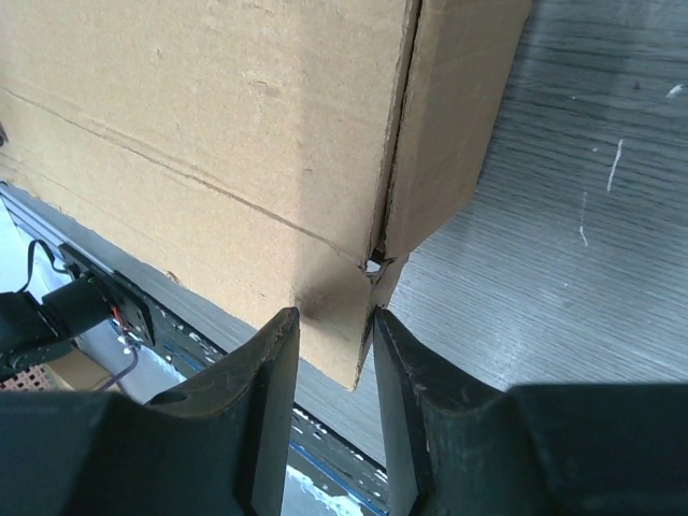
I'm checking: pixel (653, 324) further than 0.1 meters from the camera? yes
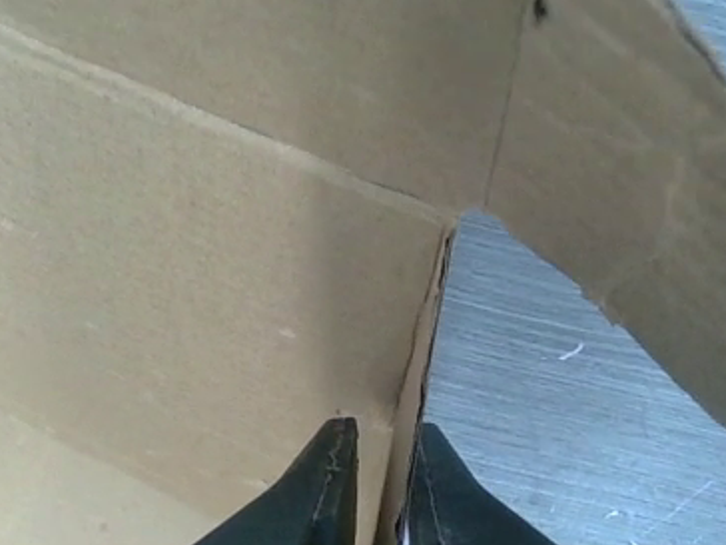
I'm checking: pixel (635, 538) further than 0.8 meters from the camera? no
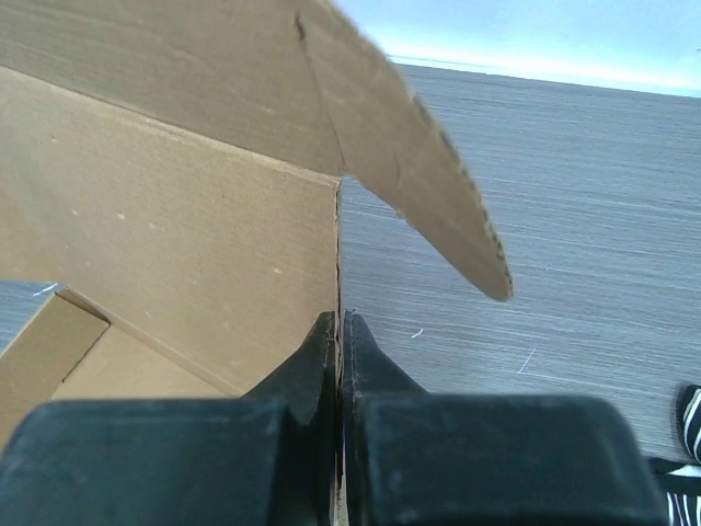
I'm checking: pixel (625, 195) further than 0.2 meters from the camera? yes
